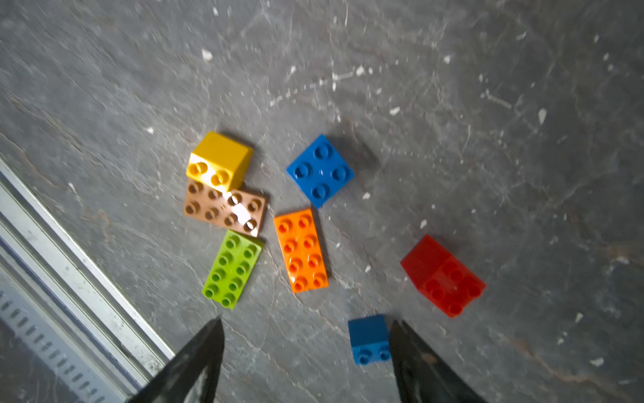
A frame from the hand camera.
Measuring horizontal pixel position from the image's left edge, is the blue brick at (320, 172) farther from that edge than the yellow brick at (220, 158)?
Yes.
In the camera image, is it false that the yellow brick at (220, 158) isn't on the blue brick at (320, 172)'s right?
No.
